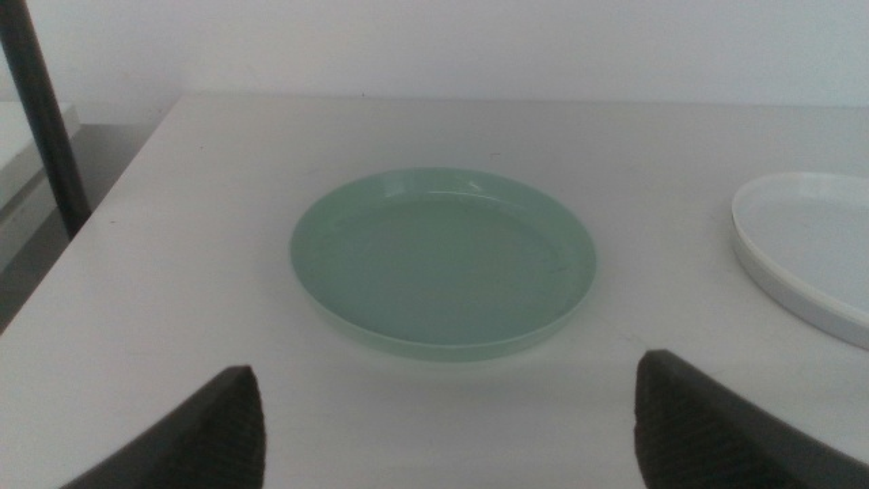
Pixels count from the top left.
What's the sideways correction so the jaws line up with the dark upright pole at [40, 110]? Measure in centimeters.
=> left: 23.5
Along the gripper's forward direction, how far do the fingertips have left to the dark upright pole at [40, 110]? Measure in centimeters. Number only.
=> 27.0
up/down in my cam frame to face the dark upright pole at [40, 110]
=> up
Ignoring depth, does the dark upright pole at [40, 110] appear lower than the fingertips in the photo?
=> no
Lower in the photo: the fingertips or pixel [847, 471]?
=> pixel [847, 471]
